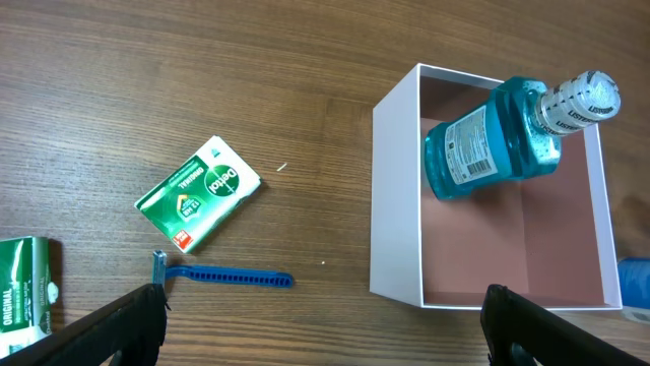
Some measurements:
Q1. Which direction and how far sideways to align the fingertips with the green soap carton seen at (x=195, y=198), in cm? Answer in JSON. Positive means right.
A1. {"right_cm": -10.4}

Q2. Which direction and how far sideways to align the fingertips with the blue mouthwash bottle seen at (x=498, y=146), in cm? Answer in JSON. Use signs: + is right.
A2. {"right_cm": 13.5}

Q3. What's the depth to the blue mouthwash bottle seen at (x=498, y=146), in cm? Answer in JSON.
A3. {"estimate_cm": 25.4}

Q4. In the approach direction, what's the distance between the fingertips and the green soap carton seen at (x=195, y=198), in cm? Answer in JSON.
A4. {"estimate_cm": 16.2}

